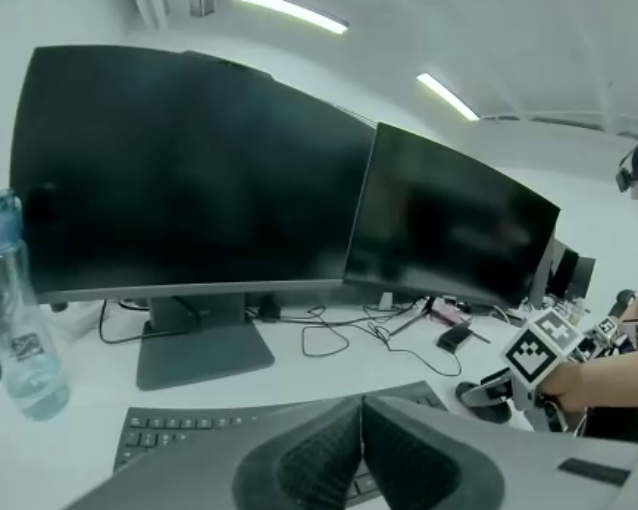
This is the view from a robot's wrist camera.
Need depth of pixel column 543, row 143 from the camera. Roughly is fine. 228 cm
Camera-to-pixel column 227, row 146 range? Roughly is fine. 29 cm
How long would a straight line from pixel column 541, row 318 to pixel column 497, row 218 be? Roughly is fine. 38 cm
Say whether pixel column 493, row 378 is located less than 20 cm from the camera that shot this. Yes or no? no
